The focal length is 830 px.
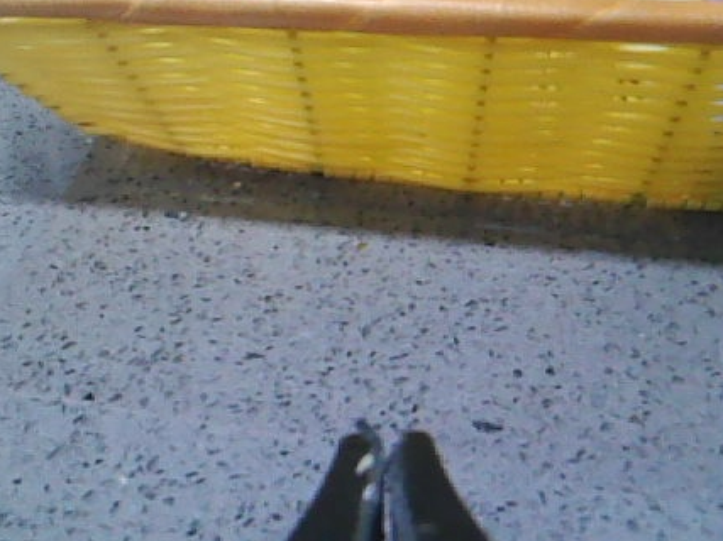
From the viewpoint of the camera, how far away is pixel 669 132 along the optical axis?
0.200 m

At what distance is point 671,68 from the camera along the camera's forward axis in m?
0.179

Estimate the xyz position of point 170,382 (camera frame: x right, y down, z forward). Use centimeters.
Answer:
(-4.2, 2.5, 18.5)

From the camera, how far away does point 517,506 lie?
0.160 meters

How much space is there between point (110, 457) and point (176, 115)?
106mm

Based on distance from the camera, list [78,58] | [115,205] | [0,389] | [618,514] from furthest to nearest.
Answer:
[115,205], [78,58], [0,389], [618,514]

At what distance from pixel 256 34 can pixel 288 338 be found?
72 mm

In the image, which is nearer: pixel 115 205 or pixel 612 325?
pixel 612 325

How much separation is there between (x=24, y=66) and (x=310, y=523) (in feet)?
0.596

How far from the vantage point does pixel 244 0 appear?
7.30 inches

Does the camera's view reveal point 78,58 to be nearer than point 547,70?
No

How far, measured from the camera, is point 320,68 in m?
0.202

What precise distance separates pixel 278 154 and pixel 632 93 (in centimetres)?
10.3

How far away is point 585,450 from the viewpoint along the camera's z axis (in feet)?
0.560

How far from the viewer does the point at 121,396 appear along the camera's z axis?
18.2cm

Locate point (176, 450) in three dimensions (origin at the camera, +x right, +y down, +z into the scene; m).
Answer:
(-0.037, 0.037, 0.170)

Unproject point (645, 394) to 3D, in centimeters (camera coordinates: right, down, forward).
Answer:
(6.3, 2.8, 18.3)

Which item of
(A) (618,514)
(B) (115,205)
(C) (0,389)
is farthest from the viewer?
(B) (115,205)

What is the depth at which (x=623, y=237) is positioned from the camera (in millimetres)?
229

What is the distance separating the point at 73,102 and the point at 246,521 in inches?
5.56

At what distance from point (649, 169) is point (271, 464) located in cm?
12.4

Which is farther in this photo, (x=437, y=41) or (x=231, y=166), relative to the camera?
(x=231, y=166)

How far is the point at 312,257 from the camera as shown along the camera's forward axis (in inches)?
8.71
